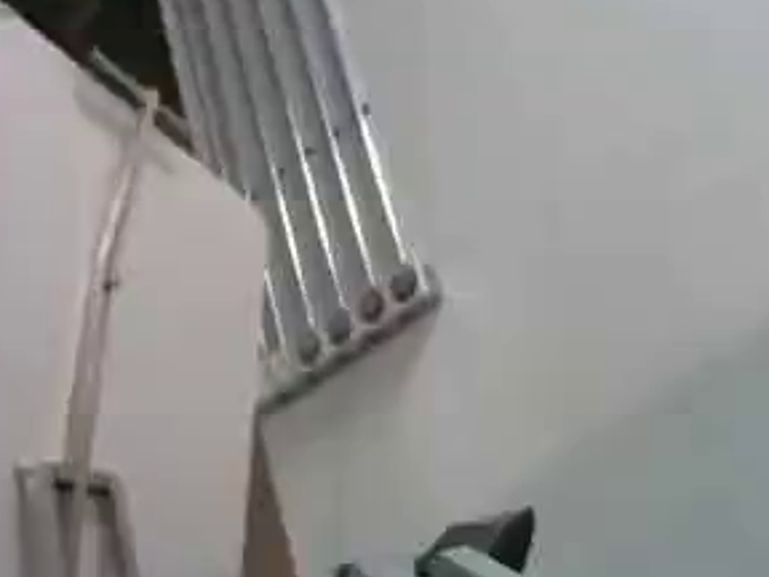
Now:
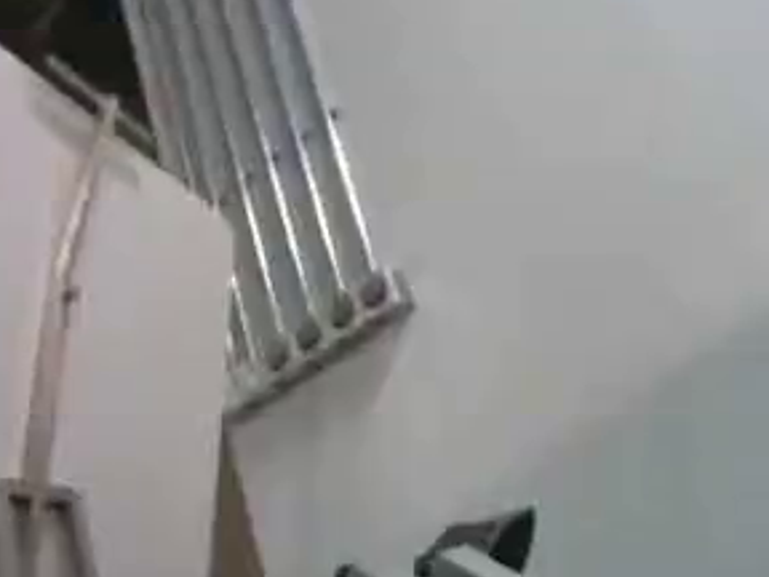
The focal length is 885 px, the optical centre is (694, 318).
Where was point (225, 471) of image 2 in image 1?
[257, 461]
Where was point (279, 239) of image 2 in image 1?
[310, 232]
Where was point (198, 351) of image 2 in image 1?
[234, 341]
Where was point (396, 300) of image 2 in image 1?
[425, 293]
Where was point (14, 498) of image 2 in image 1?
[57, 482]
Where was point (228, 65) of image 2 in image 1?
[262, 60]
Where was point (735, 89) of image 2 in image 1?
[766, 85]
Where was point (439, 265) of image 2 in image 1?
[469, 260]
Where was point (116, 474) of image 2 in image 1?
[153, 461]
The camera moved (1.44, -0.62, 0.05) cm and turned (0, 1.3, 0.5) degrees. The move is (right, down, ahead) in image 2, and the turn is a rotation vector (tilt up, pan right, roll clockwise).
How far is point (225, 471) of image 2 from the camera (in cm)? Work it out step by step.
Same point in image 1: (257, 461)
Lens distortion: small
Without the rotation = (257, 461) rotated by (0, -1.3, -0.5) degrees = (233, 467)
Shift in x = 233 - 225 = 8 px, too small to triangulate
Depth by eye ≈ 188.8 cm
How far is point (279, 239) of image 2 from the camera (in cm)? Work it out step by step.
Same point in image 1: (310, 232)
Lens distortion: small
Without the rotation = (310, 232) rotated by (0, -1.3, -0.5) degrees = (285, 235)
Shift in x = 285 - 279 = 6 px, too small to triangulate
Depth by eye ≈ 188.2 cm
